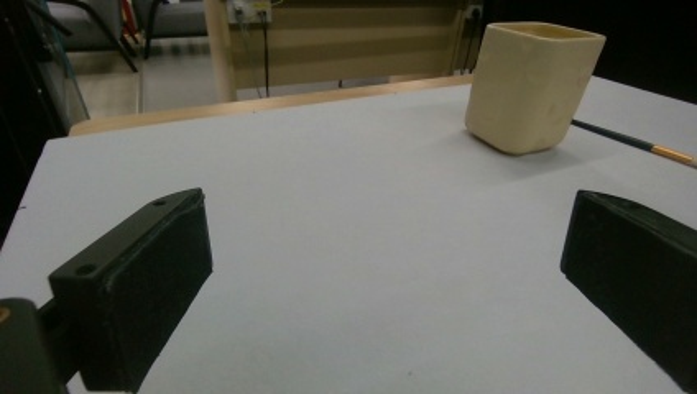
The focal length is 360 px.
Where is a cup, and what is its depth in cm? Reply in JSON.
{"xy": [538, 56], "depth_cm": 30.0}
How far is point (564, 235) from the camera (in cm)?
25.9
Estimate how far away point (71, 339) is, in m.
0.058
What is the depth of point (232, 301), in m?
0.198
